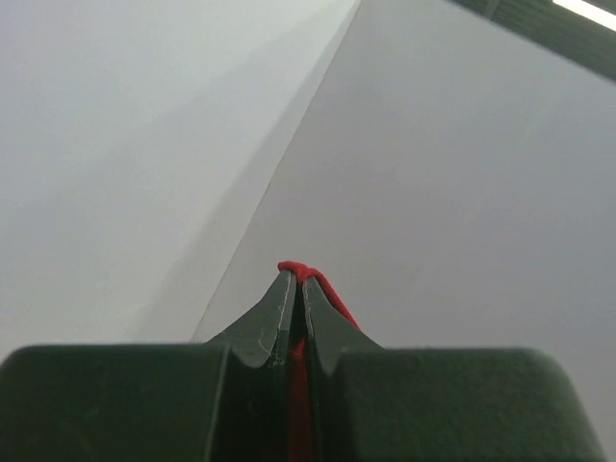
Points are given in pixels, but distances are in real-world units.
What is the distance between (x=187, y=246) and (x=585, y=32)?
1.60 metres

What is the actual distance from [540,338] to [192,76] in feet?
2.57

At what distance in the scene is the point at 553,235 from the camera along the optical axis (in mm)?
724

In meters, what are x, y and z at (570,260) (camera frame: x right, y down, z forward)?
(0.522, 0.050, 0.722)

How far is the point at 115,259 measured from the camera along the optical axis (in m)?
0.49

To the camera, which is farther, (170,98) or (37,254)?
(170,98)

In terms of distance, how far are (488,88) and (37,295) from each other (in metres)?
0.80

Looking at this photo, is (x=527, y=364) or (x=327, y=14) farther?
(x=327, y=14)

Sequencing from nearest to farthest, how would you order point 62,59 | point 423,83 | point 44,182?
point 62,59, point 44,182, point 423,83

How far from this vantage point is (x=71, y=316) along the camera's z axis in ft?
1.52

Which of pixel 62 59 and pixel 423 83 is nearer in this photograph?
pixel 62 59

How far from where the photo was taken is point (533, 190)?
723 millimetres

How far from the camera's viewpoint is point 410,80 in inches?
29.29

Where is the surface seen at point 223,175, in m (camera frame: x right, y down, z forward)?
(-0.130, -0.100, 0.642)

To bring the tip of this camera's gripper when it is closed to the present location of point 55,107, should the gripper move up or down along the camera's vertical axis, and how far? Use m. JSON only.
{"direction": "up", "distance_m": 0.125}

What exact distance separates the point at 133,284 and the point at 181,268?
0.415 ft

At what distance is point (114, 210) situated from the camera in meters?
0.44

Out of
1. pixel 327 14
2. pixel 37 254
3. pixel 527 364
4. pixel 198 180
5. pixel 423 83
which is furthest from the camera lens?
pixel 423 83

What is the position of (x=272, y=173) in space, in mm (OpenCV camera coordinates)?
(-61, -134, 835)

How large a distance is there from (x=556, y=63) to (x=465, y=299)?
1.573 feet

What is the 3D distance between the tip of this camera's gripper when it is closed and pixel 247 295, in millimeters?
770

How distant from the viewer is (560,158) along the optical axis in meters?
0.71

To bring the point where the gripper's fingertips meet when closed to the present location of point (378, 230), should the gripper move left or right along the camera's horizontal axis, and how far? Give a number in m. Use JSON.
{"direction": "right", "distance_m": 0.165}

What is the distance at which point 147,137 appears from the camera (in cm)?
42.8

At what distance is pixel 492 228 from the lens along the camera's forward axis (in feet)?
2.44

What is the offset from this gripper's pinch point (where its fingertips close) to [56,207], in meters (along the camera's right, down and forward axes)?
(-0.235, -0.044, 0.213)

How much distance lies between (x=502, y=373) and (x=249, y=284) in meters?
0.88
